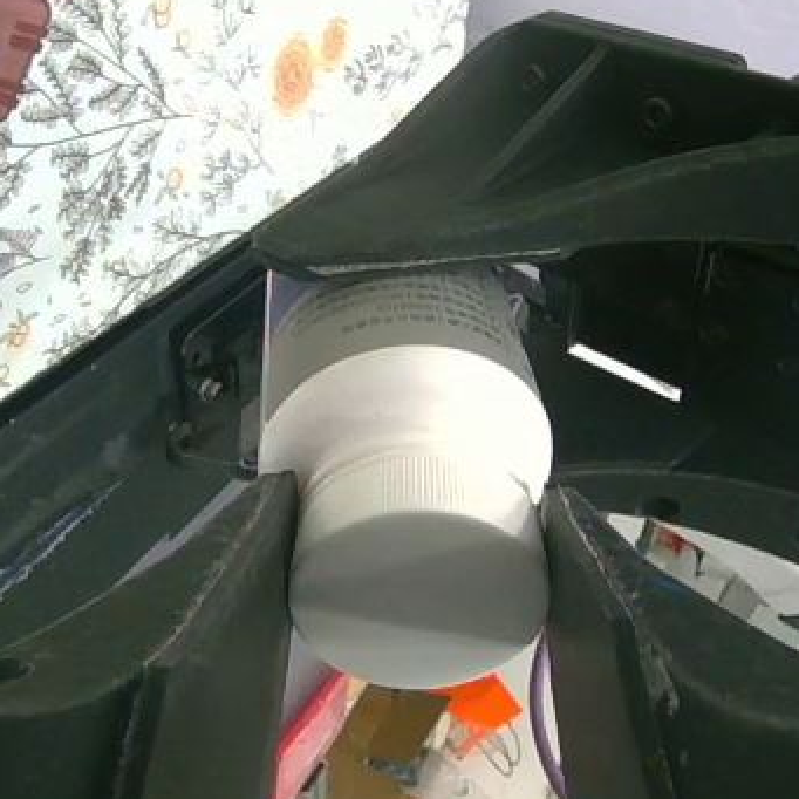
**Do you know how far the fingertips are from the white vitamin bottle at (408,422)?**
1.7 cm.

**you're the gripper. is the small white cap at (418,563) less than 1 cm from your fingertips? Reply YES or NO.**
NO.

